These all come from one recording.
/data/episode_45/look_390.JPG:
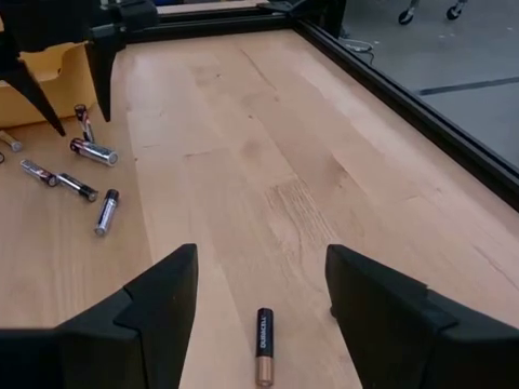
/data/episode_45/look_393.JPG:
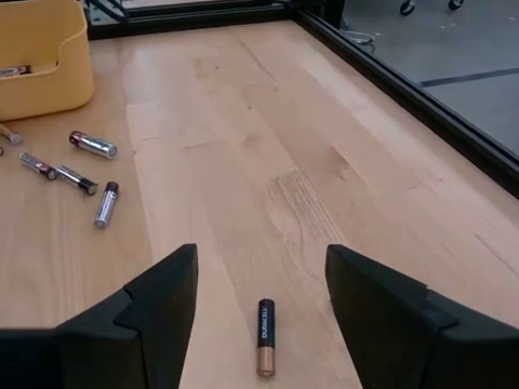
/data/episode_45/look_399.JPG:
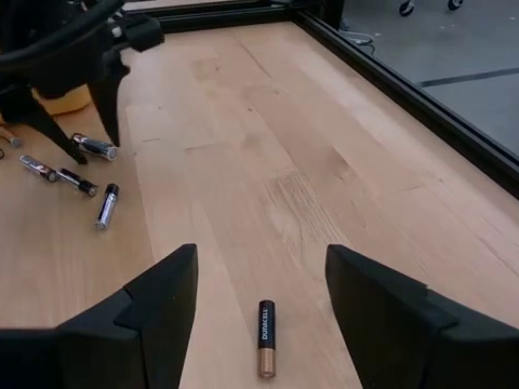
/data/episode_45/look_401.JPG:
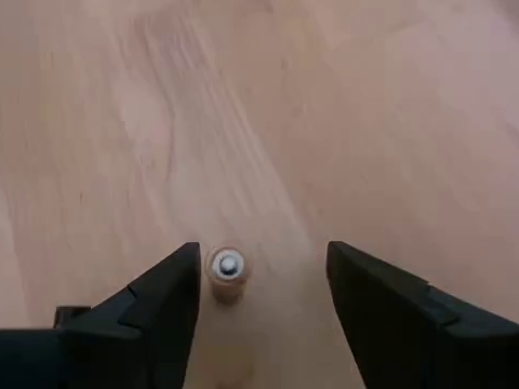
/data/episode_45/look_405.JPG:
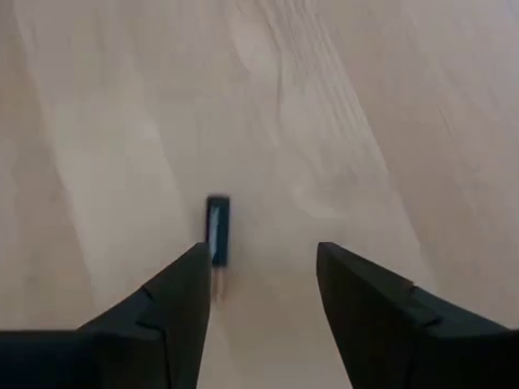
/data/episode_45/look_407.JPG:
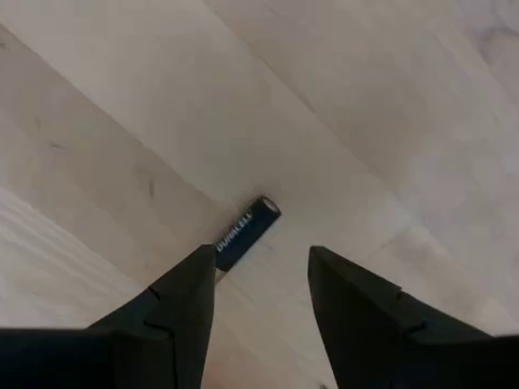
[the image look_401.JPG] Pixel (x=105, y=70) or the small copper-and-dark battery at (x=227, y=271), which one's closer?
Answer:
small copper-and-dark battery at (x=227, y=271)
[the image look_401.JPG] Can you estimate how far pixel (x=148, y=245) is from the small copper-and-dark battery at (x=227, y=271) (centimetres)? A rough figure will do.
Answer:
3
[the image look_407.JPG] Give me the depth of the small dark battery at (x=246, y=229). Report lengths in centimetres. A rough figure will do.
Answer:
13
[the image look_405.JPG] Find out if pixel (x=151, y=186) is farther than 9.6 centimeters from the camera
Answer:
Yes.
